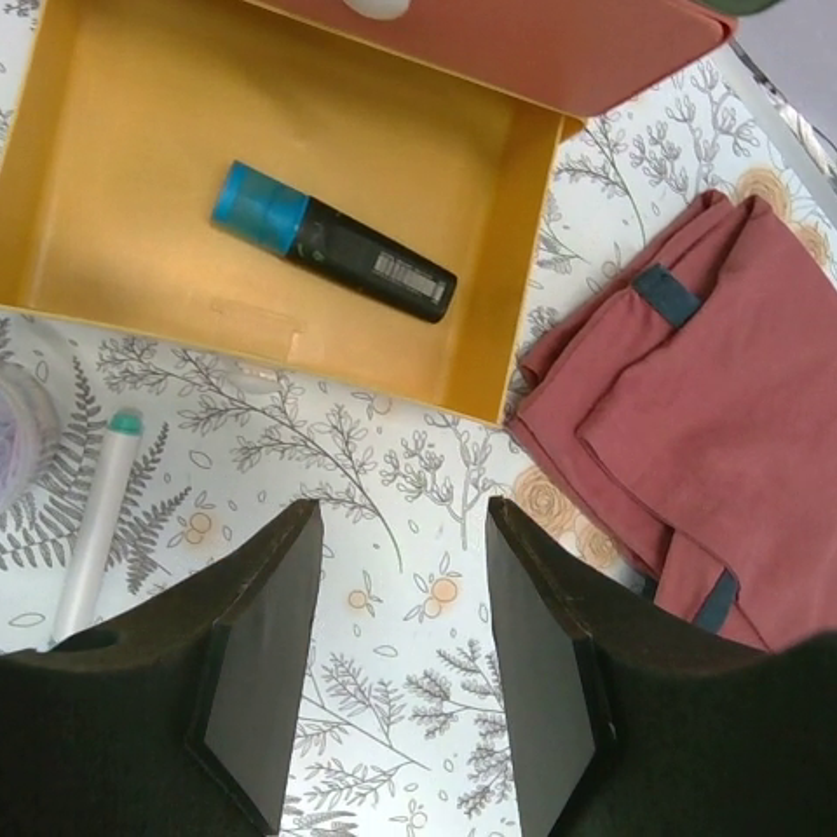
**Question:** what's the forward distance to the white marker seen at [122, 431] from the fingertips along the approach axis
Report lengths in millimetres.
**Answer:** 89 mm

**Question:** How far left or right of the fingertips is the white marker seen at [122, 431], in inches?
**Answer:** left: 4.4 in

